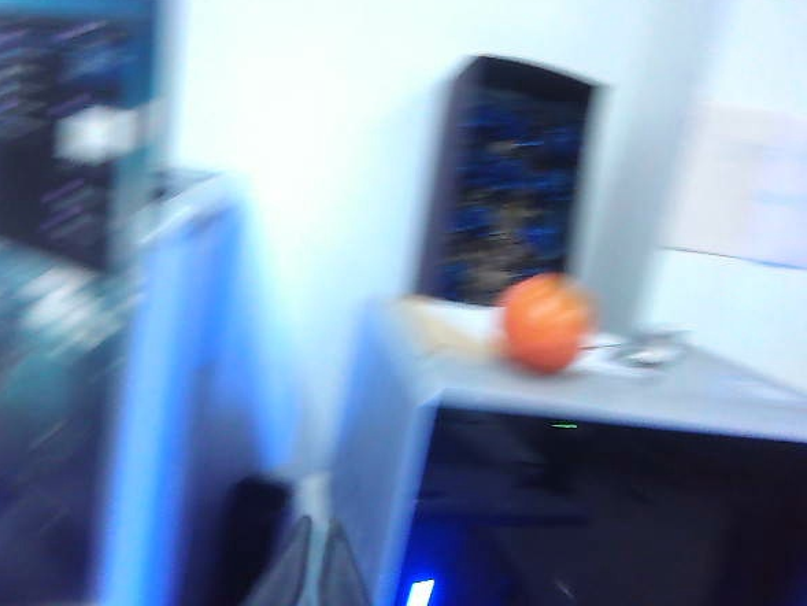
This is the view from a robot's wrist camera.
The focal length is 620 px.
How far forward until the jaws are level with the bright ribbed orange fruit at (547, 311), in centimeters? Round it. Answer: 33
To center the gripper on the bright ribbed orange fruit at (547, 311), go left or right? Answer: right
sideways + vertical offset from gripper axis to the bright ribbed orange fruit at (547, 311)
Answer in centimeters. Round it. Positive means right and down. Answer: 13, 17
